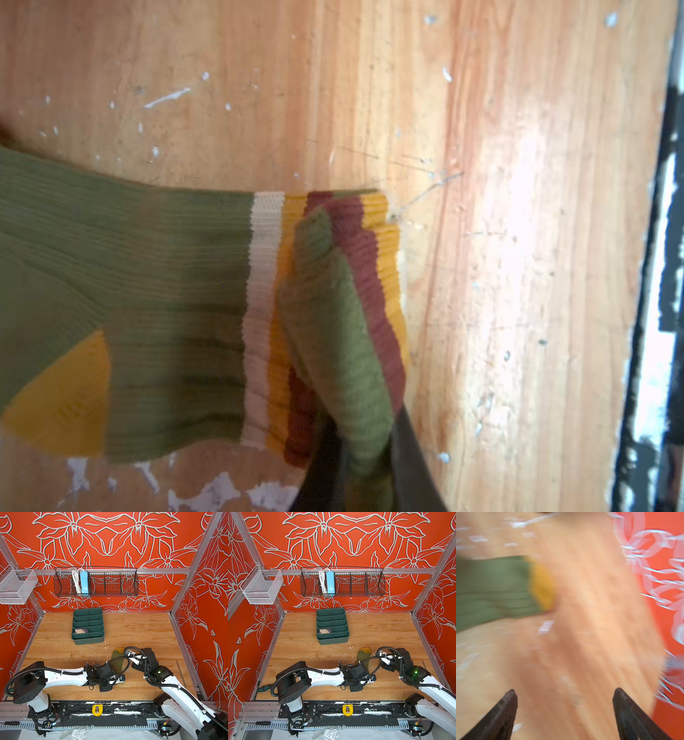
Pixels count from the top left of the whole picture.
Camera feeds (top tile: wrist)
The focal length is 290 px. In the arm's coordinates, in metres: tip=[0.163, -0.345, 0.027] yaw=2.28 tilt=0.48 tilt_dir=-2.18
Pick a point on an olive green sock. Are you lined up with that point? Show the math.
Olive green sock: pixel (127, 266)
Where the gripper would land: (363, 412)
Offset right in the image ~ -0.096 m
Offset up in the image ~ 0.043 m
Image right, in the arm's axes = (cos(yaw), sin(yaw)) = (cos(2.28), sin(2.28)) = (-0.651, 0.759)
Image up, in the arm's axes = (-sin(yaw), cos(yaw)) = (-0.759, -0.651)
Move = offset right * image right + offset up * image up = -0.096 * (-0.651, 0.759) + 0.043 * (-0.759, -0.651) = (0.030, -0.101) m
New position = tip + move = (0.163, -0.345) + (0.030, -0.101) = (0.193, -0.446) m
Distance to move = sqrt(0.030**2 + (-0.101)**2) = 0.105 m
Lined up (within 0.02 m)? 0.105 >= 0.02, so no
